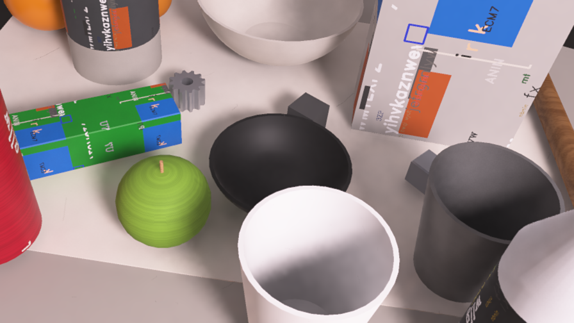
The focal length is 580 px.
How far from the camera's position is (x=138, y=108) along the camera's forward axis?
48.5 cm

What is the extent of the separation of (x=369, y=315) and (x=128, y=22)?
347 millimetres

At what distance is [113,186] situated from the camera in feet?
1.55

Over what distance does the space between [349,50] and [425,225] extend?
29.2cm

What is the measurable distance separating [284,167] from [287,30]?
0.696 feet

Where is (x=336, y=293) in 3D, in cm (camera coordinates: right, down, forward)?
(3.4, 9.0, 39.3)

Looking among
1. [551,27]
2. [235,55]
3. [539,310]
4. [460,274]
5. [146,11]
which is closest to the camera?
[539,310]

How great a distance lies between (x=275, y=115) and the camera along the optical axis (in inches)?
19.88

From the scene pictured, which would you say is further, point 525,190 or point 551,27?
point 551,27

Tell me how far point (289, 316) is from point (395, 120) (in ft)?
0.94

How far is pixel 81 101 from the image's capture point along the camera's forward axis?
1.588 ft

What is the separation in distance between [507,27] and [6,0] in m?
0.47

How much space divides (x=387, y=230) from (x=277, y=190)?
6.49 inches

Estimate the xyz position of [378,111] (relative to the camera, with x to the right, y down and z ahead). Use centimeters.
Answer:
(8.5, -4.6, 53.0)

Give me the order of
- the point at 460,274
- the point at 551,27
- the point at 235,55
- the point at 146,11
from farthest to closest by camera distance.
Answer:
1. the point at 235,55
2. the point at 146,11
3. the point at 551,27
4. the point at 460,274

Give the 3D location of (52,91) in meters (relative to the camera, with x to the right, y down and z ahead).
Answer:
(-0.221, -0.066, 0.544)

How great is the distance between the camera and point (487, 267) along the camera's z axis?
381mm

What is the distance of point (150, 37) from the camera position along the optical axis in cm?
54.7

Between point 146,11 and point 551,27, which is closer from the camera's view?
point 551,27

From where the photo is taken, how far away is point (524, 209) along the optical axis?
41.7 centimetres

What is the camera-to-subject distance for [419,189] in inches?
19.73

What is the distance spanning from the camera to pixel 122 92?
0.50 m
